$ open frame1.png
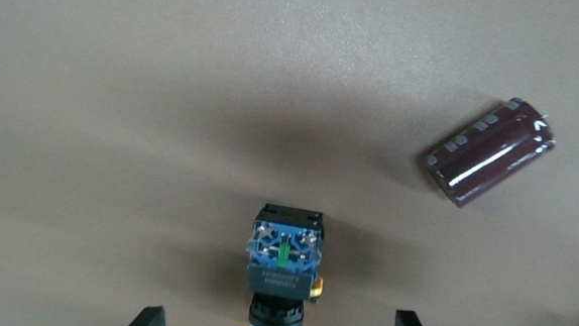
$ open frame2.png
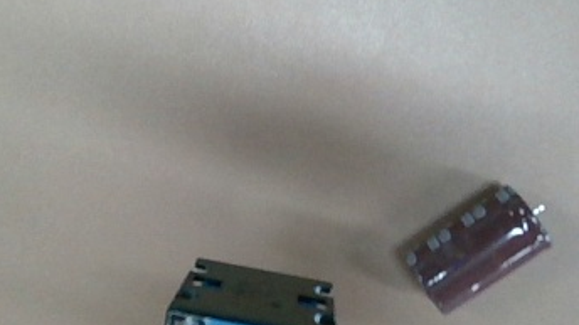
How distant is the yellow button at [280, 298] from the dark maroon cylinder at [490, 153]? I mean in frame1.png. Approximately 123 mm.
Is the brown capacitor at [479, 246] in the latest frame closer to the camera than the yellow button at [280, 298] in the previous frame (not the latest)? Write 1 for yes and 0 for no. 0
